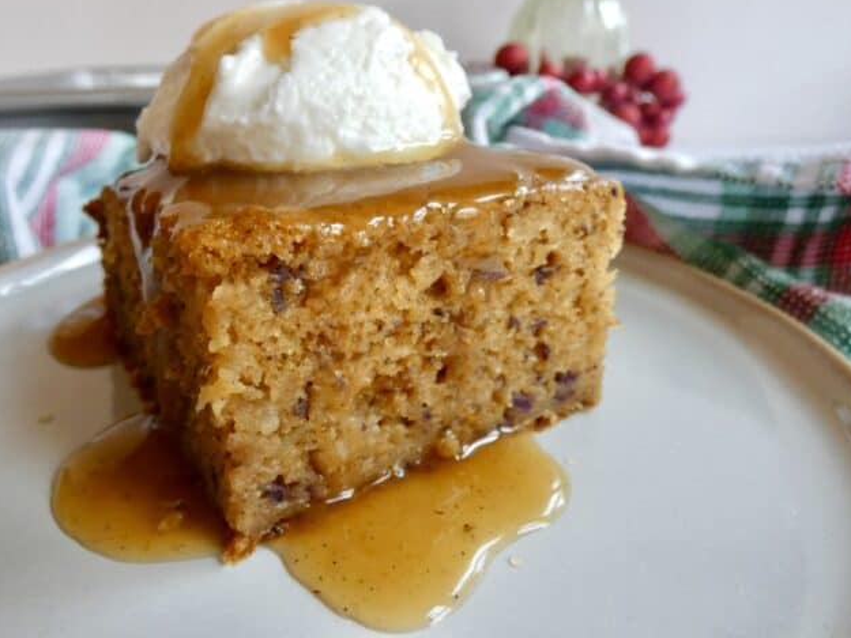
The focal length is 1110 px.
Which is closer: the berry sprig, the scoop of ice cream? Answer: The scoop of ice cream
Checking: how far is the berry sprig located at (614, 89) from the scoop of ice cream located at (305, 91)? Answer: 19.4 centimetres
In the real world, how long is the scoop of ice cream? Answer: 6.1 centimetres
